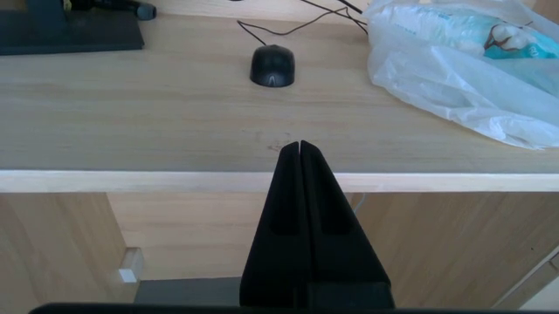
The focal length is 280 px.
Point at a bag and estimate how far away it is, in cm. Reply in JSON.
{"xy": [495, 95], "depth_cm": 26.4}
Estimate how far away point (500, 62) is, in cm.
27.7
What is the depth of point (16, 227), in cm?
47.9
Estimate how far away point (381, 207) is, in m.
0.72
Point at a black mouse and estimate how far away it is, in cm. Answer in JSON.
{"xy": [272, 69], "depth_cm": 33.0}
